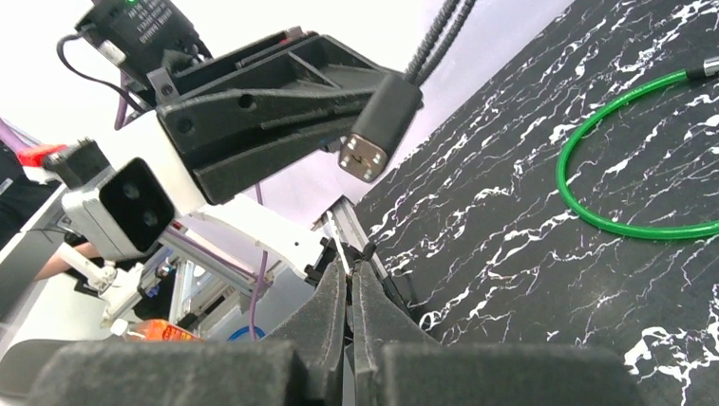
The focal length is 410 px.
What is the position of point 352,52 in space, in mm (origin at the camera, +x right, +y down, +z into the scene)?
(-4, -80, 221)

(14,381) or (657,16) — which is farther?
(14,381)

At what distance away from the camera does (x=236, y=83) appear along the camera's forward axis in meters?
0.217

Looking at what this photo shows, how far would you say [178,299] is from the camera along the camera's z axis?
3.738 feet

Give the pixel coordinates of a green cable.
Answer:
(659, 232)

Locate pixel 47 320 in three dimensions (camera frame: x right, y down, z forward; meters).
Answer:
(-1.823, 0.686, 2.346)

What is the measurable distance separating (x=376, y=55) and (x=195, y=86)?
0.646 m

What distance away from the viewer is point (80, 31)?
0.248 meters

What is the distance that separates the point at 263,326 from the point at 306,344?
83.6 centimetres

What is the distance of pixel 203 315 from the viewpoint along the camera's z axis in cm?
105.8

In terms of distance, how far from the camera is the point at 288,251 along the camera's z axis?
1.900 feet

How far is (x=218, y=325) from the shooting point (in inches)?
38.26

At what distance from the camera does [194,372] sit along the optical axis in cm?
3.1

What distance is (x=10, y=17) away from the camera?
63.2cm

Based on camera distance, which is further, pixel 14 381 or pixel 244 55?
pixel 14 381

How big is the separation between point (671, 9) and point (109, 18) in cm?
78.1

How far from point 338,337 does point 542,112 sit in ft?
2.346

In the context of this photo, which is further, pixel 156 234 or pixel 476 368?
pixel 156 234
